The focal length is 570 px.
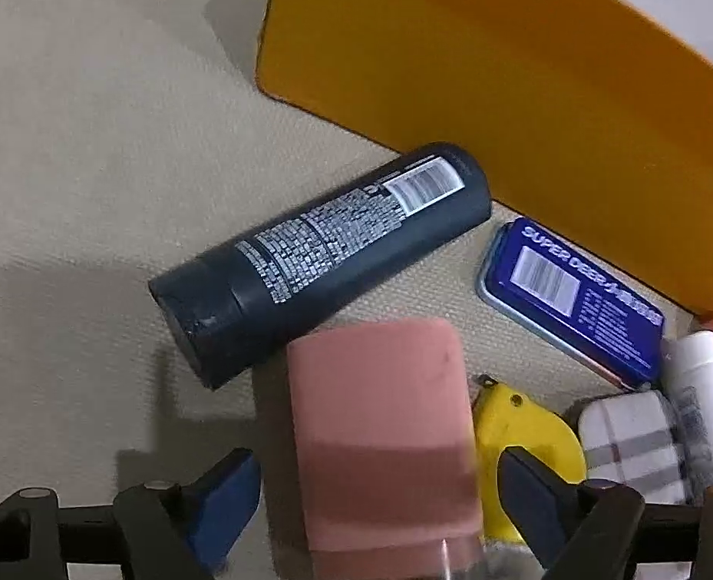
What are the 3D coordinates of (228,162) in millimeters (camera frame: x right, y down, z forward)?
(-55, -55, 240)

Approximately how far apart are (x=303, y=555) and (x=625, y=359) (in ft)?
0.516

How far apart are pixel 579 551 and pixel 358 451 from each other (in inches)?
3.25

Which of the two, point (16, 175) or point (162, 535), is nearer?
point (162, 535)

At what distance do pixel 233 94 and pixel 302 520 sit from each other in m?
0.191

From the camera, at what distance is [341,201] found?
0.208 meters

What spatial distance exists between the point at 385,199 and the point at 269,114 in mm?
85

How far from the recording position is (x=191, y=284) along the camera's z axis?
184mm

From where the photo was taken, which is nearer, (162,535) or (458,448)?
(162,535)

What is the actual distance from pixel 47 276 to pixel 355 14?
15.5 cm

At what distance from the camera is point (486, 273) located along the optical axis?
237 millimetres

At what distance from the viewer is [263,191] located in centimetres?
23.8

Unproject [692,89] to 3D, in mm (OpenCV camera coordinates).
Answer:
(121, -75, 173)

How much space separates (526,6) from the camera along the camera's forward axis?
0.176m

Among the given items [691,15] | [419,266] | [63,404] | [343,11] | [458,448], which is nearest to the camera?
[458,448]

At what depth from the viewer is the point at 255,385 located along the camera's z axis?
203 mm

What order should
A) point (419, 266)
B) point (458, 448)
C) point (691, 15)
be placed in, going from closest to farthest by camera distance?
1. point (458, 448)
2. point (419, 266)
3. point (691, 15)

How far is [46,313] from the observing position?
0.635 ft

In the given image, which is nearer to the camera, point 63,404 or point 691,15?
point 63,404

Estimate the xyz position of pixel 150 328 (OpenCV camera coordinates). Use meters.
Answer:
(-0.076, 0.013, 0.201)

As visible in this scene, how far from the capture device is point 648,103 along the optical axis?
0.614 feet

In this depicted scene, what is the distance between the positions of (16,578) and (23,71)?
263 mm

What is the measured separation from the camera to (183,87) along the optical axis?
254 millimetres
